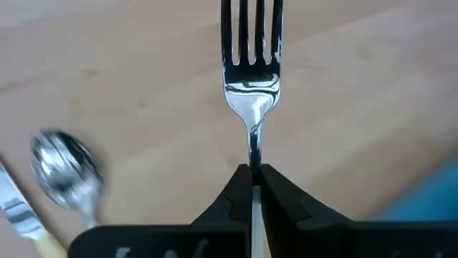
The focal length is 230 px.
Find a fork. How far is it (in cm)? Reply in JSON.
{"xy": [252, 79], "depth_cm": 9.8}
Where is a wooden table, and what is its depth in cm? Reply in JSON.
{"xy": [143, 93], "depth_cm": 20.0}
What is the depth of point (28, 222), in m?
0.166
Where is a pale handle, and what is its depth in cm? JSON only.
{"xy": [49, 246], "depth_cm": 16.8}
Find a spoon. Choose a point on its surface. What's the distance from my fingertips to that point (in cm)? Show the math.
Where the fingertips would meet: pixel (252, 171), depth ≈ 11.0 cm
Spoon: pixel (64, 168), depth ≈ 16.6 cm
Ahead = object depth - fingertip depth = 16.6 - 11.0 = 5.6 cm
Right of the fingertips ≈ -13.0 cm
Down from the fingertips ≈ 0.8 cm
Straight-line distance = √(ahead² + right² + down²) = √(5.6² + (-13.0)² + 0.8²) = 14.2 cm
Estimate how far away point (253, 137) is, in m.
0.099
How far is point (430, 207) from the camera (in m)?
0.255
